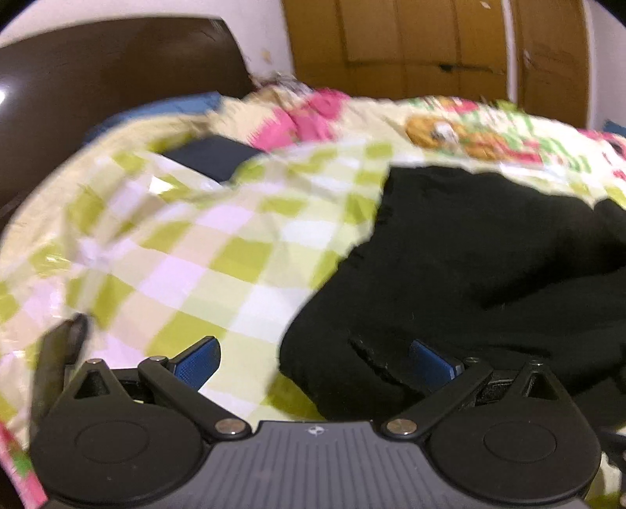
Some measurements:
Input: Which is nearer in depth, the flowered quilt at (469, 129) or the checked bed cover at (195, 254)? Answer in a sentence.
Output: The nearer one is the checked bed cover.
Input: How far off is point (550, 341) from whoever took this picture? Tell me briefly.
Output: 15.8 centimetres.
Input: camera to the wooden wardrobe at (430, 47) longer than camera to point (552, 323)?
Output: yes
Input: is the camera less than 40 centimetres away from the blue pillow at (156, 110)
Output: no
Input: How far back from the lens is the dark wooden headboard at (117, 78)? Answer in a sentence.
Output: The camera is 52.3 centimetres from the dark wooden headboard at (117, 78).
Input: Distance of point (179, 78) from camera < 170 centimetres?
Output: yes
Input: Work out how far point (353, 342) is from the camera's viewpoint. Tell me briefly.
Output: Maybe 17.7 centimetres.
Input: Of point (191, 119) and point (414, 74), which one is farther from the camera? Answer in a sentence.
Output: Point (414, 74) is the more distant one.
